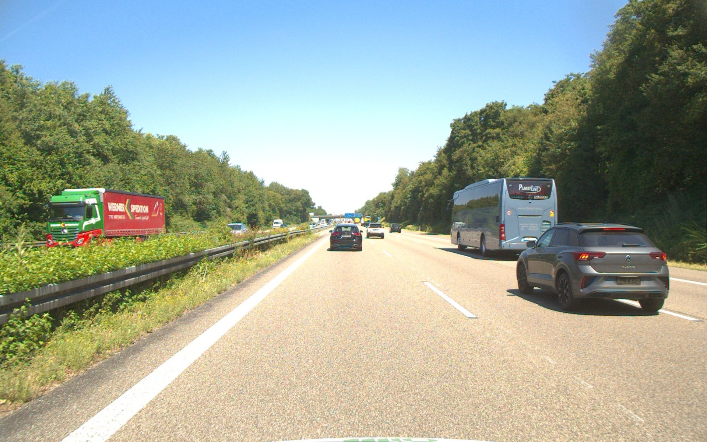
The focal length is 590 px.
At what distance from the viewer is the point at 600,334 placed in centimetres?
837

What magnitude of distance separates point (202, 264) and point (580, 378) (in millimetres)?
10911

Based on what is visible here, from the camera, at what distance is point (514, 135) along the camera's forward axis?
6901 centimetres

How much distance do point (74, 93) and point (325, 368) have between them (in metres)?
72.7

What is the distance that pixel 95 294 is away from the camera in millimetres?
8465

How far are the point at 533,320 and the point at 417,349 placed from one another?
3.18 metres

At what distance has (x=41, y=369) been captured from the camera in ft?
20.0

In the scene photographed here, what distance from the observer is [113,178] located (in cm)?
6764

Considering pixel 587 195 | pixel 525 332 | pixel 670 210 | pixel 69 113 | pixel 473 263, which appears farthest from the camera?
pixel 69 113

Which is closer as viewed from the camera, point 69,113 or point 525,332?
point 525,332

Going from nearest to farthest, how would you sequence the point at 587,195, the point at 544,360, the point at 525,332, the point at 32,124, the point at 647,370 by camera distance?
the point at 647,370 < the point at 544,360 < the point at 525,332 < the point at 587,195 < the point at 32,124

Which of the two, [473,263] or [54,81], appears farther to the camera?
[54,81]

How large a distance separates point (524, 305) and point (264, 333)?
17.5ft

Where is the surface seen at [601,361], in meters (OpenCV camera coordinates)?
(2.74, 1.55, 6.73)

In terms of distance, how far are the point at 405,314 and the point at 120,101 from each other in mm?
76989

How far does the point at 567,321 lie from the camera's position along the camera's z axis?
9536 mm

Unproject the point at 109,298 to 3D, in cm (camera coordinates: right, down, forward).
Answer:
(-379, 117, 902)

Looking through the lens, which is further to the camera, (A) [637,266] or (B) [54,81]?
(B) [54,81]

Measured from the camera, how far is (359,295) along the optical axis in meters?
12.6

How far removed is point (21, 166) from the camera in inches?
2010

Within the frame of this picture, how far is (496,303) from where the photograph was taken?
37.9ft

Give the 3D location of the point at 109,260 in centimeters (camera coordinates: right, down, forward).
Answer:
(-374, 62, 892)

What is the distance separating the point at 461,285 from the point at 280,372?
935cm
